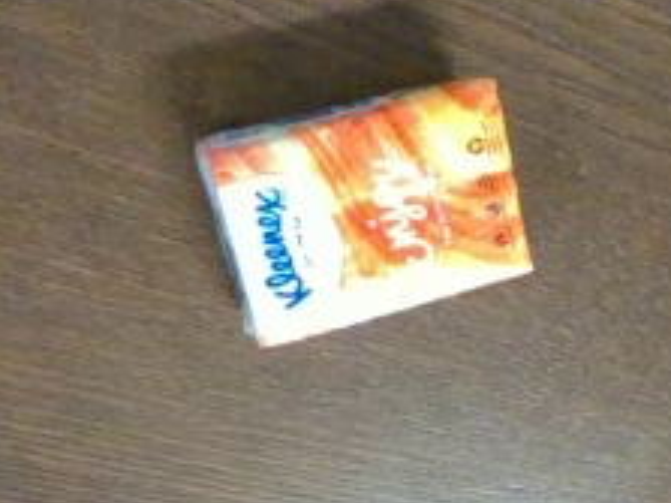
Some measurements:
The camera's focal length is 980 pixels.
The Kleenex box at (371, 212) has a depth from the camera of 0.242 m.
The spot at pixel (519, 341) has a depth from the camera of 0.285 m.
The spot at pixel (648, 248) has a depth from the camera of 0.288 m.
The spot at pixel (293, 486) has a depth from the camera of 0.278 m.
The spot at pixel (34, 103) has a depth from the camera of 0.254 m.
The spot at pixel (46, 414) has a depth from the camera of 0.264 m.
